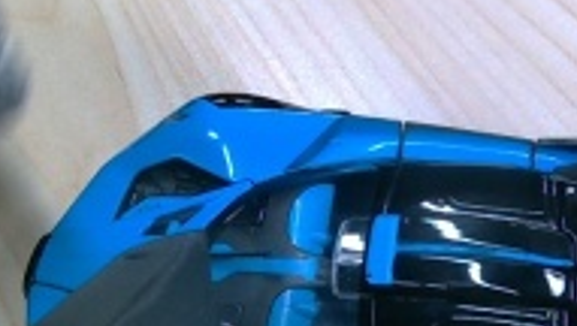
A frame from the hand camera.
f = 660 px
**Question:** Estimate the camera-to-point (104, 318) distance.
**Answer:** 71 mm

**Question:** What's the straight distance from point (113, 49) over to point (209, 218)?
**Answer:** 74 mm

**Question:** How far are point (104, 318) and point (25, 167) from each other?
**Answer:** 94 mm

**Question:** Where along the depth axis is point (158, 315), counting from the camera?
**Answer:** 76 mm

